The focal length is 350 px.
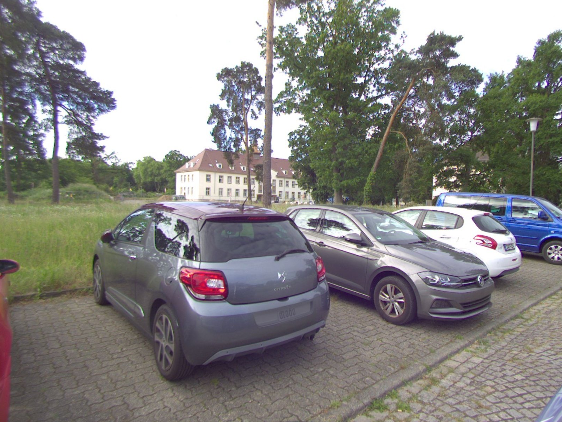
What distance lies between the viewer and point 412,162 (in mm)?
37631

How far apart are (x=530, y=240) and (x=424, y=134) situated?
30.6 metres

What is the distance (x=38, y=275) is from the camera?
17.4 ft

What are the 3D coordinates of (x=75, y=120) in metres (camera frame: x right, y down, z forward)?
(-23.66, -10.05, 41.42)

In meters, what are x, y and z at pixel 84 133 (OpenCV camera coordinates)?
(-22.95, -8.74, 41.98)

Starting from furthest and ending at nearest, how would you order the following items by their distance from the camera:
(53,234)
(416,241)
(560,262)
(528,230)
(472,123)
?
(472,123)
(528,230)
(560,262)
(53,234)
(416,241)

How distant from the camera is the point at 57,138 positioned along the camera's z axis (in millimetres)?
39176

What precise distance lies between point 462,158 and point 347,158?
15808mm

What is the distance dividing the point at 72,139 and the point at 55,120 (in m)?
5.16

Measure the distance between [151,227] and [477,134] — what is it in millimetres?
53758

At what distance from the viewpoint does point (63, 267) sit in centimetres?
583

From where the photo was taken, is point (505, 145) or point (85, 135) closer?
point (85, 135)

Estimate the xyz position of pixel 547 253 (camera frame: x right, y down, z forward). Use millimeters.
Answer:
(7743, 1172, 9761)

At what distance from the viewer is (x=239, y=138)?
55.2m

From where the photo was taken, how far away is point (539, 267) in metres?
8.66

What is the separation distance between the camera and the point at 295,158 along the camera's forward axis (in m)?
75.4

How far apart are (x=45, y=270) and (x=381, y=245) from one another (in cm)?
513

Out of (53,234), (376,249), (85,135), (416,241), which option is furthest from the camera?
(85,135)

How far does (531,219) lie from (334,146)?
34.2 metres

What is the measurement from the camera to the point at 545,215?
9738 millimetres

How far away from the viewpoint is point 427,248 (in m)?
4.67

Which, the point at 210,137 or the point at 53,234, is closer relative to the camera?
the point at 53,234

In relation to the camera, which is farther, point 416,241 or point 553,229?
point 553,229
